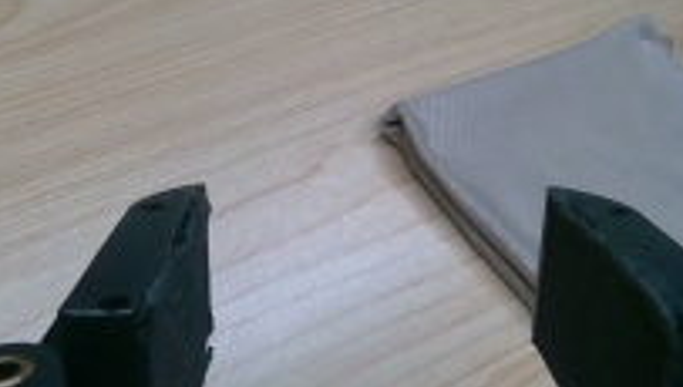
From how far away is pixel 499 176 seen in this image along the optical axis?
0.698ft

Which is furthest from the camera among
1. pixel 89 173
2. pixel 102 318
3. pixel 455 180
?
pixel 455 180

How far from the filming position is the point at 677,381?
0.237 feet

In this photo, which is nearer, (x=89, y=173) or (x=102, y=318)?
(x=102, y=318)

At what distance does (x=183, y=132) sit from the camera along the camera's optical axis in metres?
0.202

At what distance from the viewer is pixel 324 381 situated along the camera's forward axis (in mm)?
167

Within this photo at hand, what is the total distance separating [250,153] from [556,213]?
0.396ft

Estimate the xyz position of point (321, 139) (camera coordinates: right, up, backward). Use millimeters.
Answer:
(-6, 16, -213)

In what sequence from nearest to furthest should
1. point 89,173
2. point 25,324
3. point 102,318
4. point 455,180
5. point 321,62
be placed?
point 102,318, point 25,324, point 89,173, point 455,180, point 321,62

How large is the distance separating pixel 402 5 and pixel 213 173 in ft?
0.351

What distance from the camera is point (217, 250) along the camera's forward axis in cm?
18.1

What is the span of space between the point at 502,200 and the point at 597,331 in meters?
0.124

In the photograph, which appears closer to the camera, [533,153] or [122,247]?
[122,247]

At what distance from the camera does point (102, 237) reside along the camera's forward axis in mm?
175

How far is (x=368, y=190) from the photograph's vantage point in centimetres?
20.5

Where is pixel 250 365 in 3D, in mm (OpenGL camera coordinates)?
(-21, -39, -165)

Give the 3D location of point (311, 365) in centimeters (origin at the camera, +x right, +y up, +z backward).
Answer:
(-0.7, -4.0, -16.9)

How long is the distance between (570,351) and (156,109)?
145mm

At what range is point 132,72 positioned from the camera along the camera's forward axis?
8.30 inches

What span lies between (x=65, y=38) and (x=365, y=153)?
95 millimetres

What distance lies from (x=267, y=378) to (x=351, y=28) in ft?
0.426

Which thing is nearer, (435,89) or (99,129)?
(99,129)

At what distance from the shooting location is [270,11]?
24.2 centimetres
